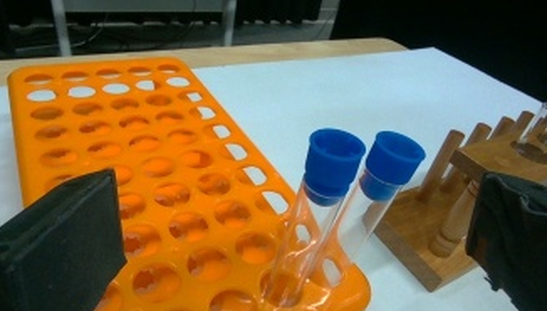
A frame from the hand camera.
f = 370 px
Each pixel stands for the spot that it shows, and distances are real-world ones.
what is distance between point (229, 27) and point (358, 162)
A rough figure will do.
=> ~1829 mm
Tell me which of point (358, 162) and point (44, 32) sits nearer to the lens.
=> point (358, 162)
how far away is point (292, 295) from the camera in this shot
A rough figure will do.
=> ~142 mm
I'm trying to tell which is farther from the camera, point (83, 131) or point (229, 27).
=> point (229, 27)
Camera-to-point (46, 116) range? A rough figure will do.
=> ~217 mm
